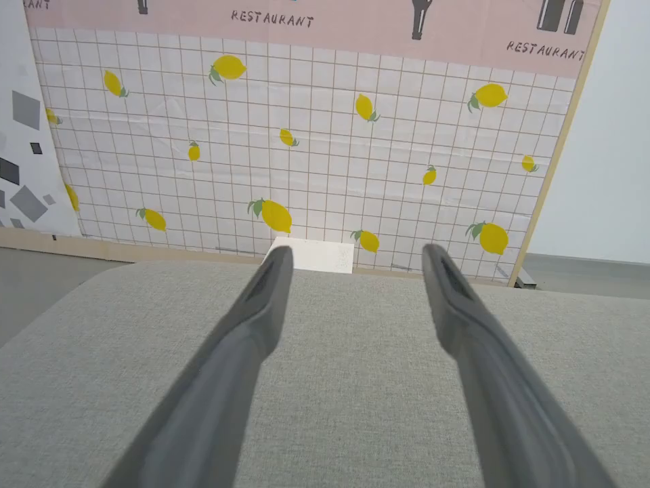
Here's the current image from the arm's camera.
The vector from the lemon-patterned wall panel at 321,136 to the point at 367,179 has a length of 14.4cm.
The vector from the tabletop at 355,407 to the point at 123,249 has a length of 92.9cm.
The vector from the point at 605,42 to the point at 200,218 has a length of 109.4cm.
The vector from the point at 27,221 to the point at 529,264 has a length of 147.4cm.
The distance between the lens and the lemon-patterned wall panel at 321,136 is 75.1cm.
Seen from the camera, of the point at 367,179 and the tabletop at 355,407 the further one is the point at 367,179.
